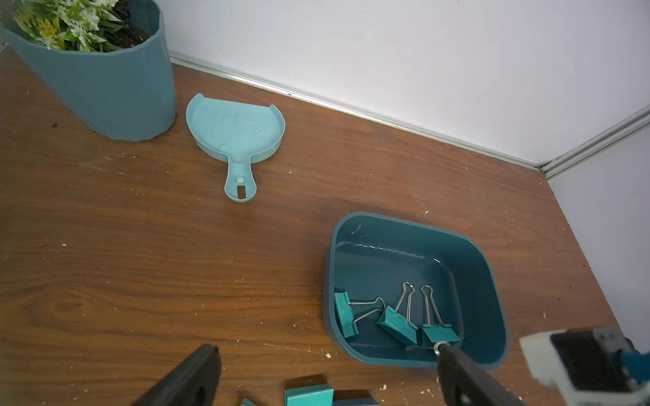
Looking from the camera, where would a wedge on the light-teal dustpan at (238, 131) stop it from drifting sideways into the teal binder clip at (398, 324), left or right?
(A) right
(B) left
Answer: A
If the image were rotated 90 degrees clockwise, would the teal binder clip at (398, 324) be below or above the light-teal dustpan at (238, 131)?
(A) below
(B) above
Answer: A
